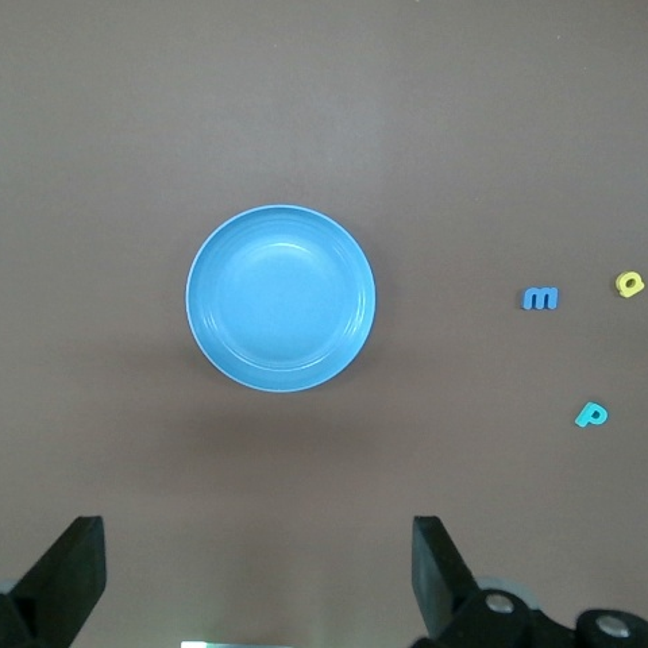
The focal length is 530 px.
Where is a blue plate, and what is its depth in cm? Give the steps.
Pixel: (281, 290)
Opposite edges: (186, 298), (374, 298)
Size in pixels = 374 - 186 = 188 px
Real size: about 19.5 cm
Depth = focal length * real size / size in pixels = 530 * 19.5 / 188 = 55.0 cm
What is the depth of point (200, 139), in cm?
53.5
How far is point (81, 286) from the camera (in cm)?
56.1
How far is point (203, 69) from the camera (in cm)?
52.2
